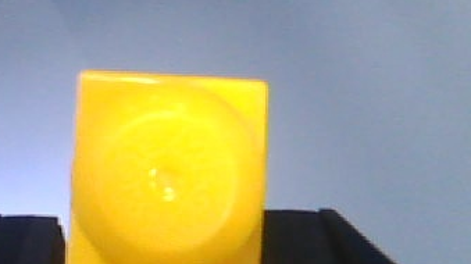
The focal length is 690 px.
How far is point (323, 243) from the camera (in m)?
0.11
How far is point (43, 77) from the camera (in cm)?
113.5
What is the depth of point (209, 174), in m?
0.11
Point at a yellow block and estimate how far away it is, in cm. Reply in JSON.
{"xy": [167, 172], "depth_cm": 10.7}
